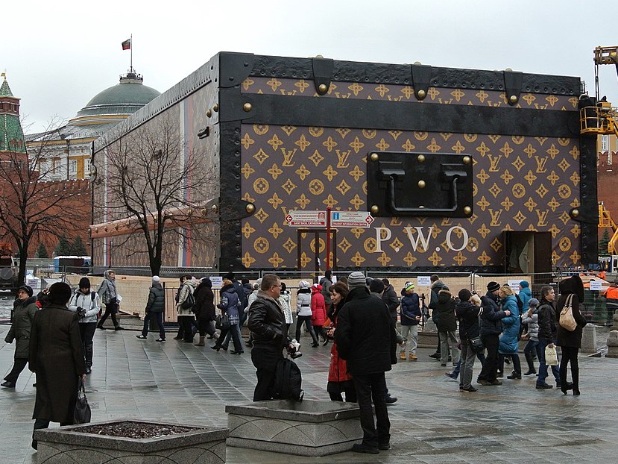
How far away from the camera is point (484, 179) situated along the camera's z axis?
32164mm

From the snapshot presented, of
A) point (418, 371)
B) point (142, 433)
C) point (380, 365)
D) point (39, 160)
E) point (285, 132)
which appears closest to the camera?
point (142, 433)

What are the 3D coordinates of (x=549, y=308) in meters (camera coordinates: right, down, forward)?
(3.82, 1.21, 16.19)

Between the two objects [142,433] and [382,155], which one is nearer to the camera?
[142,433]

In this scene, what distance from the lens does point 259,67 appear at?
29810 millimetres

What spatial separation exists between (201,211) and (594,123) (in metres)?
12.7

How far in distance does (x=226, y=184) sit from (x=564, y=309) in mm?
16155

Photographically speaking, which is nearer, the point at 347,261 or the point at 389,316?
the point at 389,316

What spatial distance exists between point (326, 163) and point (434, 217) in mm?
3786

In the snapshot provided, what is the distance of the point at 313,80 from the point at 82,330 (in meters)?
15.9

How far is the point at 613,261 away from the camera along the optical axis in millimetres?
43924

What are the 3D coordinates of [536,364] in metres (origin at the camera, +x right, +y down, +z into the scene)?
(4.33, 2.52, 19.42)

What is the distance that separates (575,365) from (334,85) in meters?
17.4

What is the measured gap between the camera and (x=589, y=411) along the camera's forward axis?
1288 centimetres

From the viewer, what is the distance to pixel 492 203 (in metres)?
32.2

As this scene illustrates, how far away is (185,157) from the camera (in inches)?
1292

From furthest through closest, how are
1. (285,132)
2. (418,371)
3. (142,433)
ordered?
1. (285,132)
2. (418,371)
3. (142,433)

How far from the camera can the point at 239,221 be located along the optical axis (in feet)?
96.8

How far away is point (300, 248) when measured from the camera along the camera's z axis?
3010 centimetres

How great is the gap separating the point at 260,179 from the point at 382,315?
20.2 m

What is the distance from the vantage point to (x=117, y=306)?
83.8 feet

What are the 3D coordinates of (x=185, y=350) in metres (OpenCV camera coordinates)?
(-2.58, 2.50, 21.68)

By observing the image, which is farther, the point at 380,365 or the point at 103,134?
the point at 103,134
